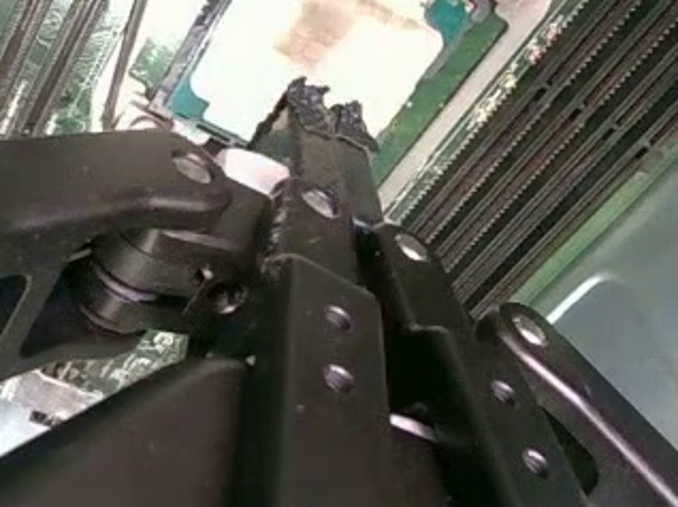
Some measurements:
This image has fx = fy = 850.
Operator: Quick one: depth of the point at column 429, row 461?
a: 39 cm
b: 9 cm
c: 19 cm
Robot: b
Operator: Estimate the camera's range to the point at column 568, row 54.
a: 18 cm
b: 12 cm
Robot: a
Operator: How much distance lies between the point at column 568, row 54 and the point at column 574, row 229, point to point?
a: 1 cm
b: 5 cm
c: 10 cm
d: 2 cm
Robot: b
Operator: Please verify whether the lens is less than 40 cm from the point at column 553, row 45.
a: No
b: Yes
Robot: b
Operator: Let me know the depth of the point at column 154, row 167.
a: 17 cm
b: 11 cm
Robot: b
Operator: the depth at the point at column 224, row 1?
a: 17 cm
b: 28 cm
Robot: a
